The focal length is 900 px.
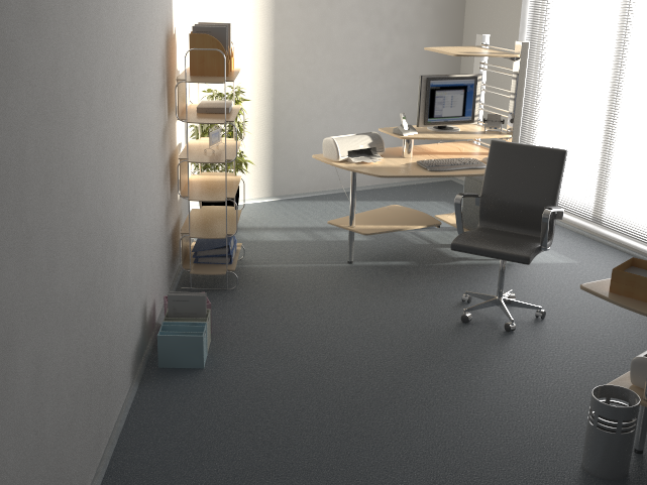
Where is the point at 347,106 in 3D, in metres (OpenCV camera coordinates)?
(0.22, -1.22, 8.08)

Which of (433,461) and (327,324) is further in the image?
(327,324)

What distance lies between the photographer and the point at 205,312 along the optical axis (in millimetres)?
5062

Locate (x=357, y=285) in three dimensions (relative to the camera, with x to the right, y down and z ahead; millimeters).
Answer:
(234, 296, 6086)

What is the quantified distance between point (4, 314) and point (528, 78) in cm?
603

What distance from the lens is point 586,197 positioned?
7.32 m

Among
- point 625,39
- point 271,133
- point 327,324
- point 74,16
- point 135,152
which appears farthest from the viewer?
point 271,133

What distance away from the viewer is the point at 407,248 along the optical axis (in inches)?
270

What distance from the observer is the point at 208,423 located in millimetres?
4318

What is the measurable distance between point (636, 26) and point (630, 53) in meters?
0.21

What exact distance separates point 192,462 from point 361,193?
4.63 meters

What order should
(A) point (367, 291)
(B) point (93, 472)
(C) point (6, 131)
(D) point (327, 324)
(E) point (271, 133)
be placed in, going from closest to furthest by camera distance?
1. (C) point (6, 131)
2. (B) point (93, 472)
3. (D) point (327, 324)
4. (A) point (367, 291)
5. (E) point (271, 133)

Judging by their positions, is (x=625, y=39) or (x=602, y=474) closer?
(x=602, y=474)

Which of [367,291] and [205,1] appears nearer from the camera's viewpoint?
[367,291]

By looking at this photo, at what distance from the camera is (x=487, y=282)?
6.21 meters

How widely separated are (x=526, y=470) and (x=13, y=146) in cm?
261

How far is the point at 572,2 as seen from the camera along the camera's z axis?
290 inches

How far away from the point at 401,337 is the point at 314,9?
3492 millimetres

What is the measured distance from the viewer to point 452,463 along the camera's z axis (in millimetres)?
4043

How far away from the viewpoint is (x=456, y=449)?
4156mm

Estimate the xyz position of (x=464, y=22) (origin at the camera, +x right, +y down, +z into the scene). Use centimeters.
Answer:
(132, -205, 838)

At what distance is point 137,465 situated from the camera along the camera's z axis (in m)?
3.96

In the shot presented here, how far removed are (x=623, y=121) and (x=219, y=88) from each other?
3242 millimetres
